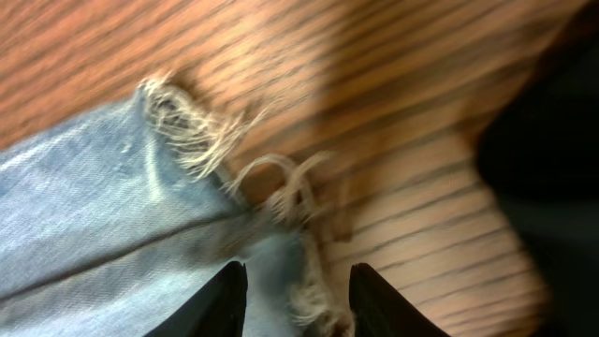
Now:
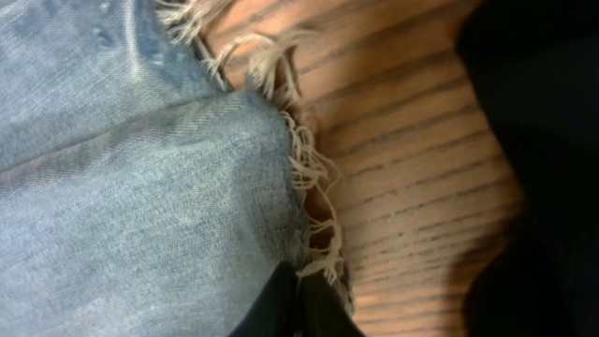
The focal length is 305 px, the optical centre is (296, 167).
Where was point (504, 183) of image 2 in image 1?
[528, 273]
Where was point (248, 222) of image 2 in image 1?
[276, 320]
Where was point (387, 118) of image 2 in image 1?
[408, 221]
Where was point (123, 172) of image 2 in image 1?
[150, 282]
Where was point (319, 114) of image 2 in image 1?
[337, 221]
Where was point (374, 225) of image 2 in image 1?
hidden
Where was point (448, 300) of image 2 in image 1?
out of view
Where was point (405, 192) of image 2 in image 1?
[430, 283]
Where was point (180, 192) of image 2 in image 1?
hidden
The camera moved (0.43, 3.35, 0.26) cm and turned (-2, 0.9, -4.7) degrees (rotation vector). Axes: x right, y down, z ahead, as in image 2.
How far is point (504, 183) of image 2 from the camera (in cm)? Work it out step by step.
In image 1: (528, 273)
Lens distortion: small
Corrected for the turn = (528, 273) rotated by (2, -0.9, 4.7) degrees = (509, 278)
Shift in y = 278 - 183 = 95 px
Pixels from centre = 278 - 167 = 111 px
Depth = (focal length * move down - pixels from centre * move ahead) / shift = (305 * 3.35 - 111 * 0.26) / 95 = (1021.75 - 28.86) / 95 = 992.89 / 95 = 10.5 cm
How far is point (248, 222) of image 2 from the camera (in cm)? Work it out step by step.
In image 1: (276, 320)
Lens distortion: small
Corrected for the turn = (276, 320) rotated by (2, -0.9, 4.7) degrees = (260, 305)
Shift in y = 305 - 222 = 83 px
Pixels from centre = 305 - 167 = 138 px
Depth = (focal length * move down - pixels from centre * move ahead) / shift = (305 * 3.35 - 138 * 0.26) / 83 = (1021.75 - 35.88) / 83 = 985.87 / 83 = 11.9 cm
